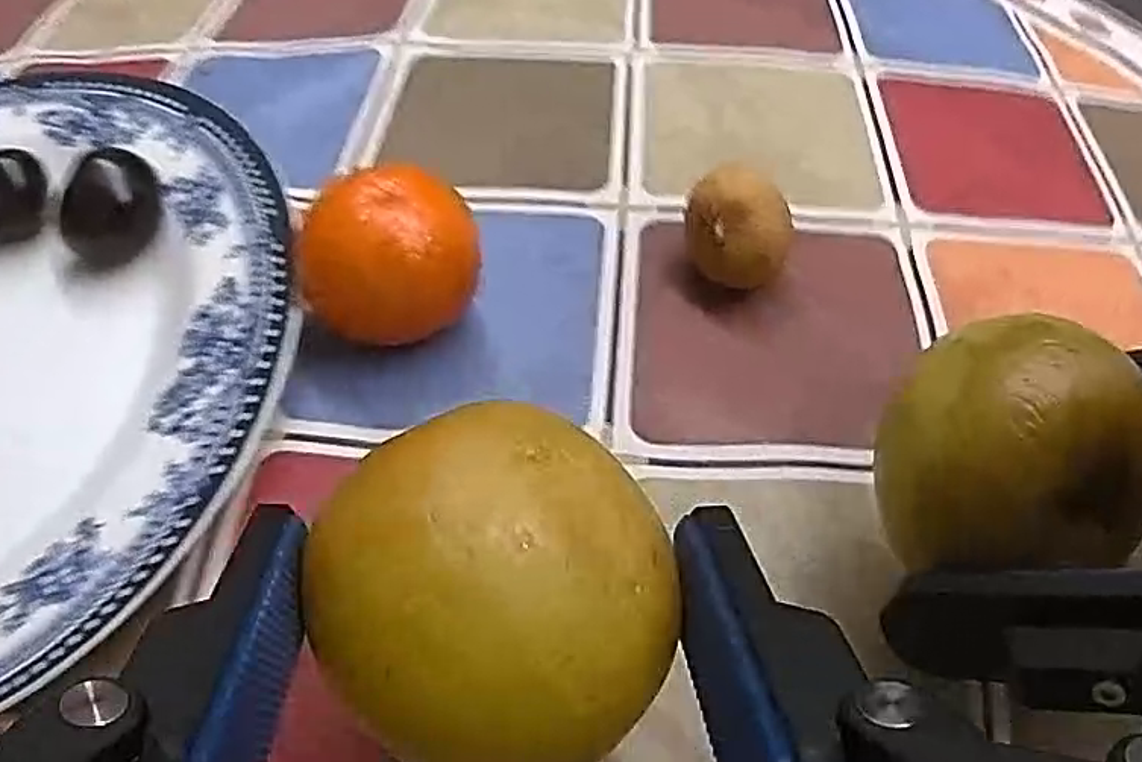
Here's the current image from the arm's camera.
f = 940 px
Suppose a toss meant for the orange seen at (389, 255) hit the small brown fruit seen at (740, 228) instead. Did it go wide to the left or right of the target, as seen by the camera?
Answer:
right
By the rule that equal-sized things look smaller with distance, which of two equal-sized objects at these positions would seem smallest, the small brown fruit seen at (740, 228) or the large yellow round fruit seen at (495, 597)?
Answer:
the small brown fruit
Suppose one were moved onto the camera's line of sight to the other, both keeping their distances. Which of the large yellow round fruit seen at (495, 597) or the orange seen at (389, 255) would do the blocking?
Answer:
the large yellow round fruit
Which side of the small brown fruit seen at (740, 228), left or right in the image, would need padding to protect it from a sideways knock against the orange seen at (389, 255)?
Answer:
left
